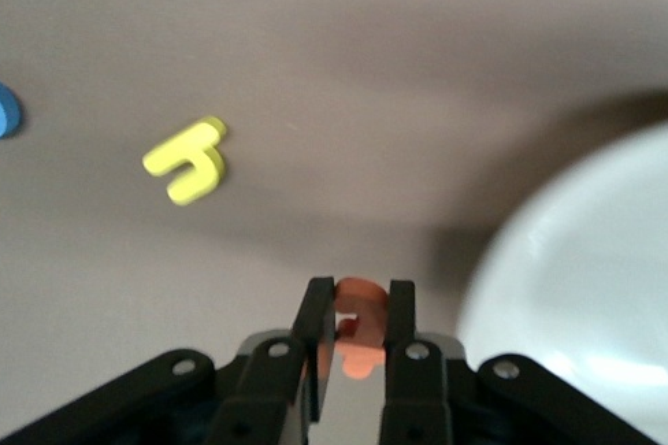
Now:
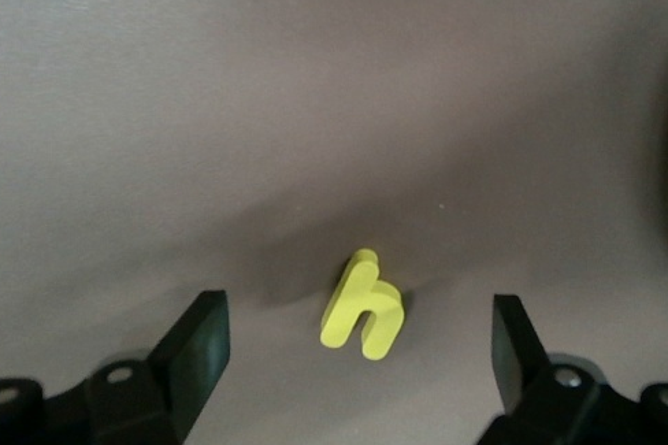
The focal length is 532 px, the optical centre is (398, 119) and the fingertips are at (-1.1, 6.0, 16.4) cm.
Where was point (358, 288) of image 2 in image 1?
[194, 141]
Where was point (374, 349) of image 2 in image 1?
[178, 193]
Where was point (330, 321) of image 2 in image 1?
[158, 152]
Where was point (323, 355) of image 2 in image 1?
[139, 173]
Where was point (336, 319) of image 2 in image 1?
[162, 153]
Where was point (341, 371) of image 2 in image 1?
[143, 195]
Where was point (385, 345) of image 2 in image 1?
[188, 195]
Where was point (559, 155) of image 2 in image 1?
[398, 146]
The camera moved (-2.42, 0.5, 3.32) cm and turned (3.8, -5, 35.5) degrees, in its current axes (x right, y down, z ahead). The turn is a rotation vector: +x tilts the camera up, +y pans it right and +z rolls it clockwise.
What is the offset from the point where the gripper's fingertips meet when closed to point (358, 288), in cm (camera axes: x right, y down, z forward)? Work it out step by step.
Same point in image 1: (194, 141)
Lens distortion: small
Corrected for the turn = (194, 141) rotated by (-3.8, 5, -35.5) degrees = (301, 273)
Shift in x = 301 − 358 = -57 px
Pixels from centre = 301 − 398 = -97 px
Depth = (focal length × move right − pixels from centre × move ahead) / shift = (532 × (-2.42) − (-97) × 3.32) / (-57) = (-1287.44 − (-322.04)) / (-57) = -965.4 / (-57) = 16.9 cm
Right of the camera = (x − centre x) × depth / focal length = (358 − 398) × 16.9 / 532 = -1.3 cm
Down from the camera = (y − centre y) × depth / focal length = (288 − 119) × 16.9 / 532 = 5.4 cm
Offset = (right, down, depth) − fingertips = (-1.3, 5.4, 16.9) − (-1.1, 6.0, 16.4) = (-0.2, -0.6, 0.5) cm
Between the fingers? maybe
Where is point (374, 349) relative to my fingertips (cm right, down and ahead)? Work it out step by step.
Same point in image 1: (178, 193)
Lens distortion: small
Corrected for the turn = (178, 193) rotated by (-3.8, 5, -35.5) degrees = (317, 325)
Shift in x = 317 − 374 = -57 px
Pixels from centre = 317 − 398 = -81 px
Depth = (focal length × move right − pixels from centre × move ahead) / shift = (532 × (-2.42) − (-81) × 3.32) / (-57) = (-1287.44 − (-268.92)) / (-57) = -1018.52 / (-57) = 17.9 cm
Right of the camera = (x − centre x) × depth / focal length = (374 − 398) × 17.9 / 532 = -0.8 cm
Down from the camera = (y − centre y) × depth / focal length = (349 − 119) × 17.9 / 532 = 7.7 cm
Offset = (right, down, depth) − fingertips = (-0.8, 7.7, 17.9) − (-1.1, 6.0, 16.4) = (0.3, 1.7, 1.5) cm
Between the fingers? no
